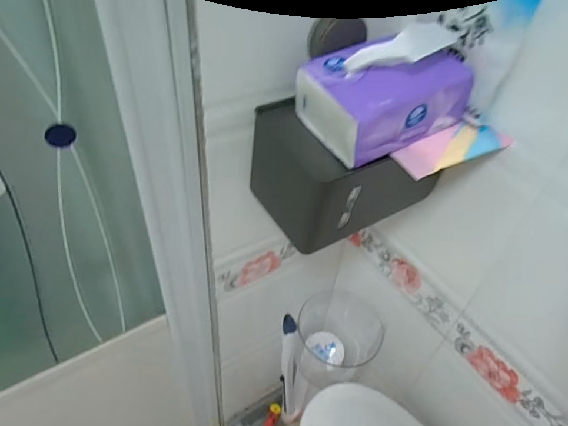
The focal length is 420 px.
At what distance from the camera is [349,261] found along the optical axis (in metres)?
0.732

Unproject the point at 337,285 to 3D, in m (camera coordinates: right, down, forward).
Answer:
(0.101, 0.136, 0.796)

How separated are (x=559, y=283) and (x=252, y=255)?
368 mm

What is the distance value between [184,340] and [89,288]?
206 mm

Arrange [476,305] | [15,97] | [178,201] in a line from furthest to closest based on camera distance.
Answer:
[476,305], [178,201], [15,97]

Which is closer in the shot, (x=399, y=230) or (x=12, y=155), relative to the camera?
(x=12, y=155)

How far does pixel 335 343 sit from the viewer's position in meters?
0.838

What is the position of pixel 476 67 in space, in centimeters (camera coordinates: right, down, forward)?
(17.6, -13.3, 38.6)

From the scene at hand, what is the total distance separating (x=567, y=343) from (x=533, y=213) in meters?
0.142

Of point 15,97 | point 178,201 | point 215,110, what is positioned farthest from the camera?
point 178,201

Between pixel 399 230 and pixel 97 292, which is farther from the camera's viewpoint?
pixel 399 230

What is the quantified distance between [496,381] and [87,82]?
22.92 inches

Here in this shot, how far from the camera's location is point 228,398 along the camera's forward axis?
92.8 centimetres

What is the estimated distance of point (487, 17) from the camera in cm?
35.3

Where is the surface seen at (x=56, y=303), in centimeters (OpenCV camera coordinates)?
(-26.0, 10.4, 48.2)

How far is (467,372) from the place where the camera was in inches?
22.94

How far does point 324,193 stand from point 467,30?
0.195 m

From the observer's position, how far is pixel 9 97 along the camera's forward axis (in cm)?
32.2

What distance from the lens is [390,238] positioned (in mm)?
623

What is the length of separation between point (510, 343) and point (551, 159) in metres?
0.233

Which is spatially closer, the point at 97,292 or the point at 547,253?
the point at 547,253

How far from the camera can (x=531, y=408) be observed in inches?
20.02

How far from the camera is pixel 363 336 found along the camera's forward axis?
75.5 cm
